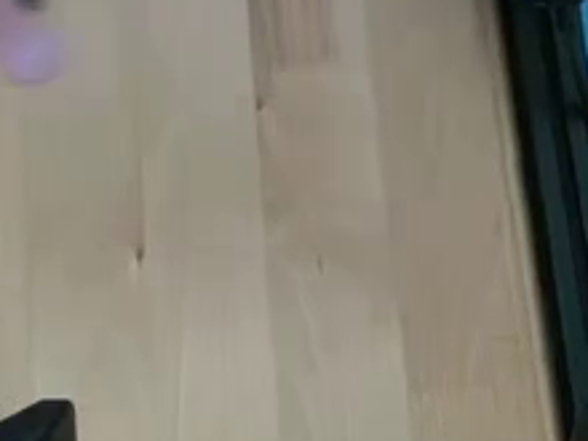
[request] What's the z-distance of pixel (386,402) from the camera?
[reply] 31.2 centimetres
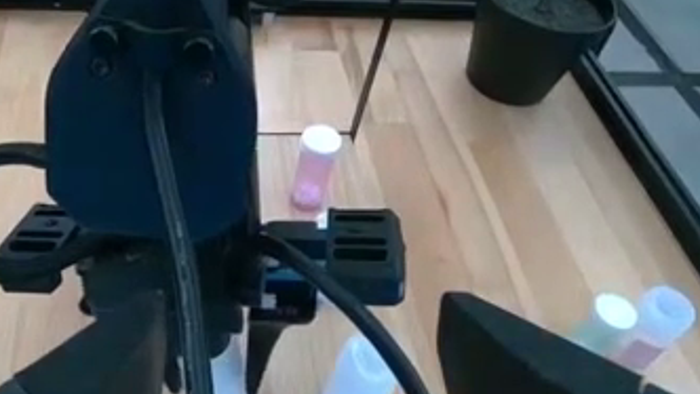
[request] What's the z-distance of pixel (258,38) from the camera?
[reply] 69.3 centimetres
